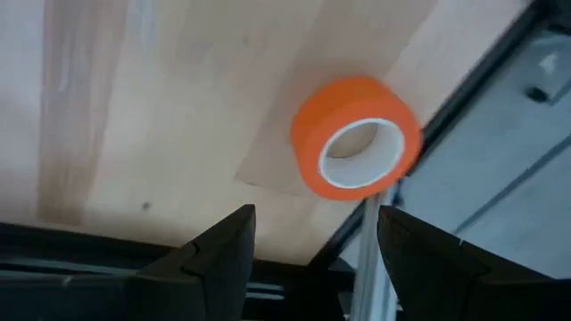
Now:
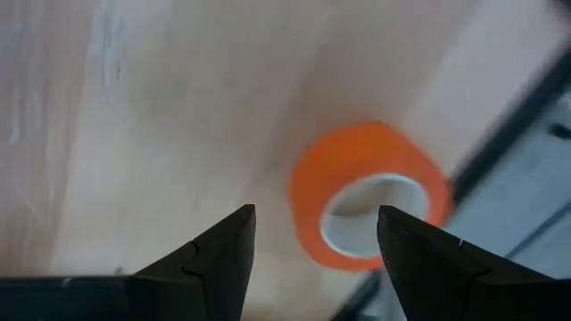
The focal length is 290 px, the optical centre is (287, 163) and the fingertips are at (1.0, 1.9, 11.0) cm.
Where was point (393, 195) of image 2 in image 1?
[377, 137]
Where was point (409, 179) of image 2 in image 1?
[390, 123]
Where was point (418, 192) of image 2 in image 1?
[397, 134]
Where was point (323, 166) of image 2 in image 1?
[319, 115]
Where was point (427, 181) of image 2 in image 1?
[405, 126]
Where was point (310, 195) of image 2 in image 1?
[308, 139]
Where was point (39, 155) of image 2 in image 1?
[83, 103]
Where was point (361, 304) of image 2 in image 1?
[346, 237]
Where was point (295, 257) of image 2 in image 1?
[293, 193]
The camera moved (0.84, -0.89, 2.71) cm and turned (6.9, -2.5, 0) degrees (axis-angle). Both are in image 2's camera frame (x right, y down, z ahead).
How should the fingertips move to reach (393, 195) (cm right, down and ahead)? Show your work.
Match in image 1: (377, 137)
Lens distortion: small
Without the rotation = (377, 137) rotated by (-6.9, 2.5, 0) degrees = (391, 172)
Disparity in y = 172 - 195 = -23 px
Pixels from centre = 172 - 163 = 9 px
Depth = (focal length * move down - pixels from centre * move ahead) / disparity = (290 * (-0.89) - 9 * 2.71) / (-23) = (-258.1 - 24.39) / (-23) = -282.49 / (-23) = 12.3 cm
Right of the camera = (x - centre x) * depth / focal length = (393 - 287) * 12.3 / 290 = 4.5 cm
Down from the camera = (y - centre y) * depth / focal length = (195 - 163) * 12.3 / 290 = 1.4 cm
Offset = (right, down, depth) - fingertips = (4.5, 1.4, 12.3) - (1.0, 1.9, 11.0) = (3.5, -0.5, 1.3) cm
Between the fingers? maybe
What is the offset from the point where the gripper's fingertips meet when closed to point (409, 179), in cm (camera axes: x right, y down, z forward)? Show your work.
Match in image 1: (390, 123)
Lens distortion: small
Without the rotation = (390, 123) rotated by (-6.9, 2.5, 0) degrees = (403, 158)
Disparity in y = 158 - 179 = -21 px
Pixels from centre = 158 - 163 = -5 px
Depth = (focal length * move down - pixels from centre * move ahead) / disparity = (290 * (-0.89) - (-5) * 2.71) / (-21) = (-258.1 - (-13.55)) / (-21) = -244.55 / (-21) = 11.6 cm
Right of the camera = (x - centre x) * depth / focal length = (409 - 287) * 11.6 / 290 = 4.9 cm
Down from the camera = (y - centre y) * depth / focal length = (179 - 163) * 11.6 / 290 = 0.6 cm
Offset = (right, down, depth) - fingertips = (4.9, 0.6, 11.6) - (1.0, 1.9, 11.0) = (3.9, -1.3, 0.6) cm
Between the fingers? maybe
